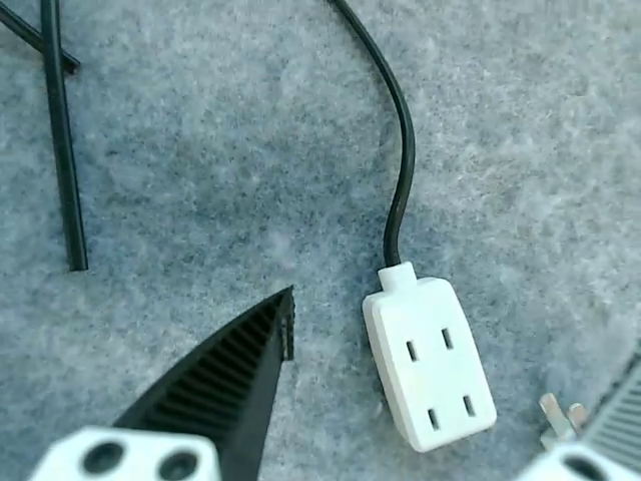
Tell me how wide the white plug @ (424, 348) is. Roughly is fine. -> ~42 mm
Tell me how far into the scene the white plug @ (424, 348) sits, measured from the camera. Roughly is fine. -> ~191 mm
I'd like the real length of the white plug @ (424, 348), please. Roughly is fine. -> ~74 mm
